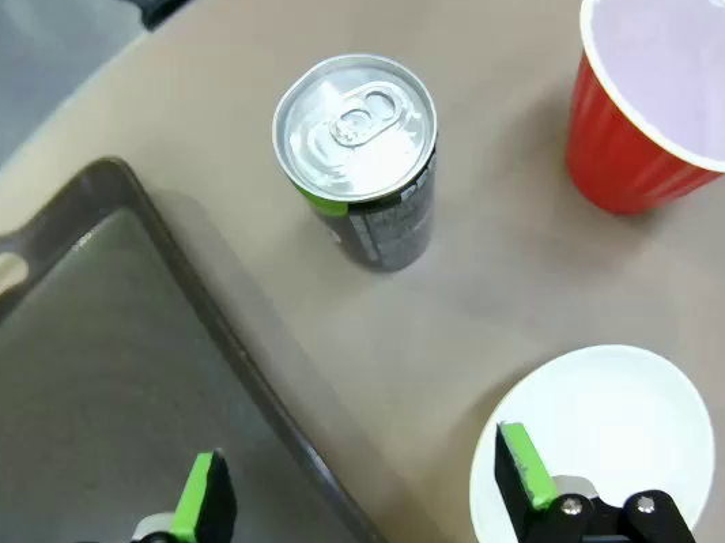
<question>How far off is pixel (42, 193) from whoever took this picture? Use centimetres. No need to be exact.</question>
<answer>About 28 centimetres.</answer>
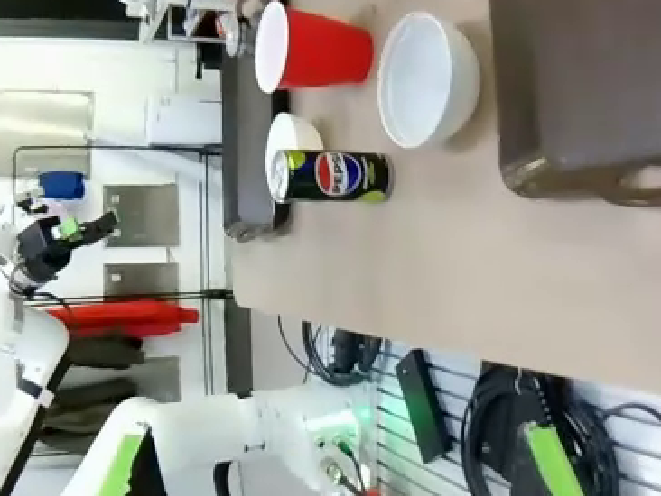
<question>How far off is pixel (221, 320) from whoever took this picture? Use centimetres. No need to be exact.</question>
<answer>About 445 centimetres.</answer>
